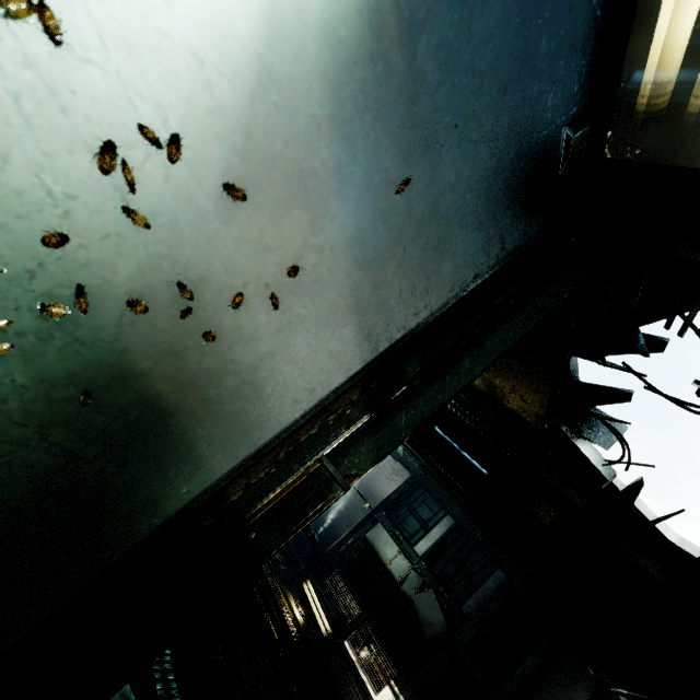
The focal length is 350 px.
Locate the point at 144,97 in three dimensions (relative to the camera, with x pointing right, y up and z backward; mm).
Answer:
(-262, 322, -447)

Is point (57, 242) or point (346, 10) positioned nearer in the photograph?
point (57, 242)

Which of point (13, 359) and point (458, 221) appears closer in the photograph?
point (13, 359)

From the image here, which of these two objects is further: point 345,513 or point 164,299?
point 345,513

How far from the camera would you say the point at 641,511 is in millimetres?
3082

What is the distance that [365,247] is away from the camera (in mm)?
769

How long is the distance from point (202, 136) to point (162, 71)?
3.1 inches

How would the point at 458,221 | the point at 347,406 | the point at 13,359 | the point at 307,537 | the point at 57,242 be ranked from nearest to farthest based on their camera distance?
the point at 57,242 → the point at 13,359 → the point at 458,221 → the point at 347,406 → the point at 307,537

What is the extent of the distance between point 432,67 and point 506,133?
0.30m

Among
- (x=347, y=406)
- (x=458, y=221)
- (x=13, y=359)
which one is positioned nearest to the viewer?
(x=13, y=359)

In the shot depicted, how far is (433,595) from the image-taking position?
9344 millimetres

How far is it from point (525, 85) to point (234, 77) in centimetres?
68

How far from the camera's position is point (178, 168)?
0.50 meters

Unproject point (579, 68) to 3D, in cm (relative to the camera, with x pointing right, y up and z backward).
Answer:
(57, 70, -87)

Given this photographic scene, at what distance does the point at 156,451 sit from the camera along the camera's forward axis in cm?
72

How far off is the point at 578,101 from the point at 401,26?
636 mm

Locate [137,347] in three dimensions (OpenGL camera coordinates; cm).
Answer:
(-36, 0, -60)

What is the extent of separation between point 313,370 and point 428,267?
40 centimetres

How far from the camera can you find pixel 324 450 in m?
1.07

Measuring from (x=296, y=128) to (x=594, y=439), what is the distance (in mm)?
3321

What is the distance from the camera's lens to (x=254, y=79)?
502mm

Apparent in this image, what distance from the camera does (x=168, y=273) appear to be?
57 centimetres

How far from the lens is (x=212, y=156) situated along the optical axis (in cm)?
52
